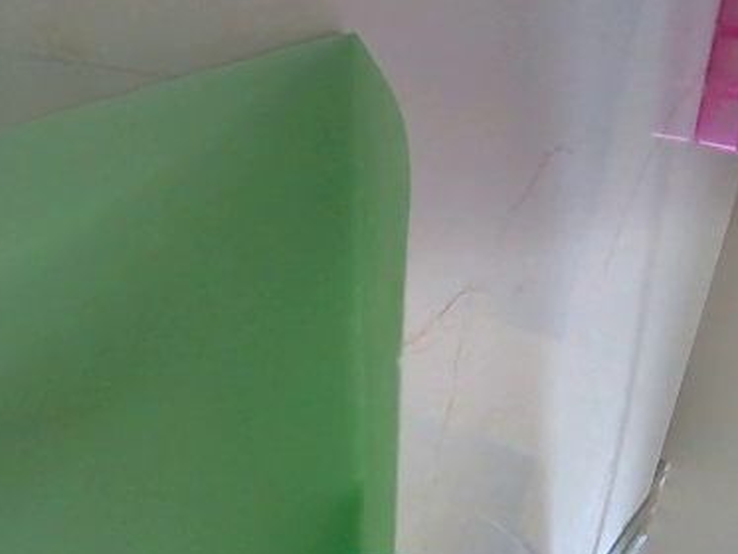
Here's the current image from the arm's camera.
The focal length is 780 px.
Q: From the camera, how far is the sheet at (103, 372)?
A: Maybe 0.107 metres.
Q: Distance of point (450, 376) from the lens?
A: Close to 0.211 metres.
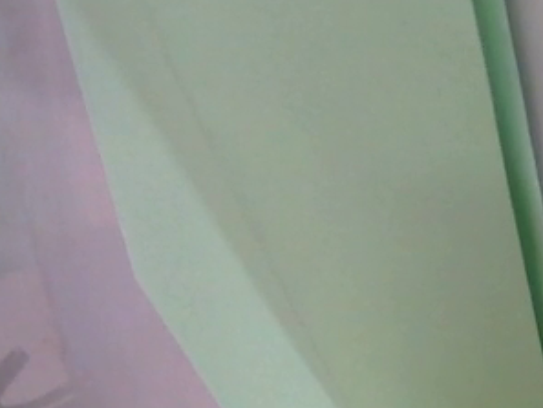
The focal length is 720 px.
Q: From the camera, how far is the paper at (306, 165)?
A: Maybe 0.089 metres.
Q: Distance of point (156, 344) from the lens?
A: Close to 0.152 metres.
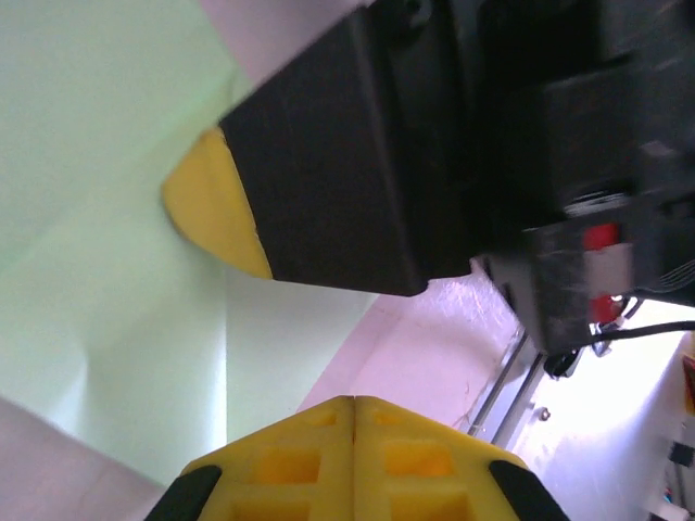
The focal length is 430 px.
Q: From the camera, how far is the sheet at (109, 271)?
A: Maybe 0.111 metres.
Q: Distance of point (566, 290) from the lens?
A: Close to 0.070 metres.
